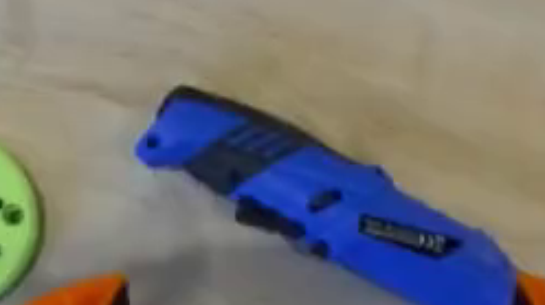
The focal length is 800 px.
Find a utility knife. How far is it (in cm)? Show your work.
Position in the image: (321, 233)
Opposite edges: (312, 253), (357, 162)
Apparent span = √((357 - 312)² + (253 - 162)²) = 102 px
Physical span ≈ 4.8 cm
Depth = focal length × physical span / apparent span = 800 × 4.8 / 102 = 37.6 cm
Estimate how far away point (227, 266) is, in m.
0.406
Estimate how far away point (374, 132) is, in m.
0.425
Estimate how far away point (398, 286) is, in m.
0.382
